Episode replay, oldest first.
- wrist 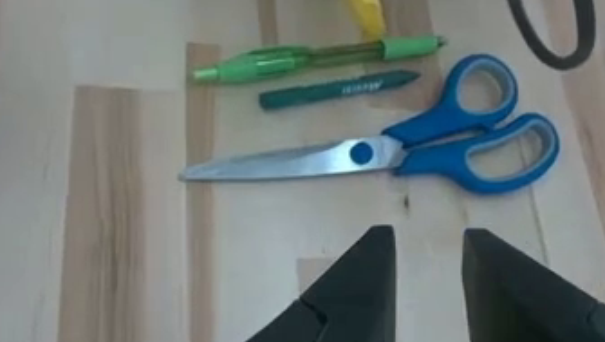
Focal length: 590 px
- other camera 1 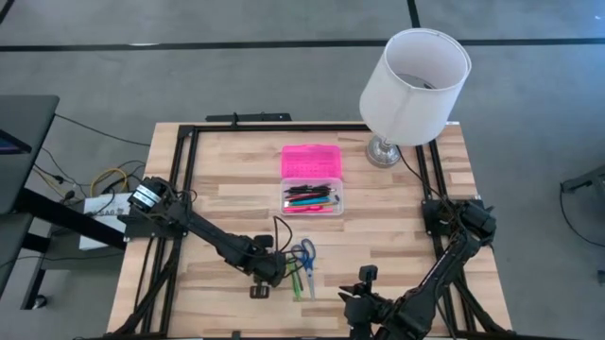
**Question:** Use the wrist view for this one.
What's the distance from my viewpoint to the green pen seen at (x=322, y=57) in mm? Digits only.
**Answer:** 288

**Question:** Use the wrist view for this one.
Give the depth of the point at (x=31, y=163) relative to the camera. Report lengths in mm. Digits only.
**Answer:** 234

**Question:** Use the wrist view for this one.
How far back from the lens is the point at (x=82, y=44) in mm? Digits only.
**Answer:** 257

